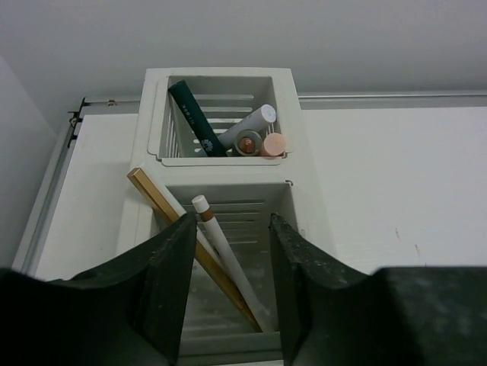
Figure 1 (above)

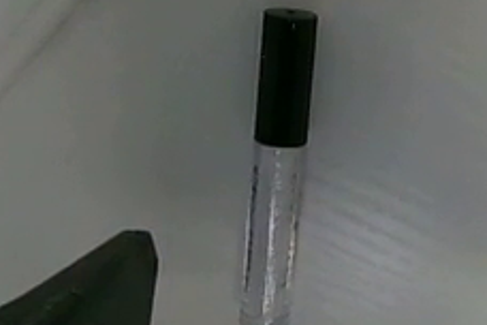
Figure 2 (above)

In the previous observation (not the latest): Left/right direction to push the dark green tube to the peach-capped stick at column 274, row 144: right.
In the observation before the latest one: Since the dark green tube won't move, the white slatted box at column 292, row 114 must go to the left in the image to meet it.
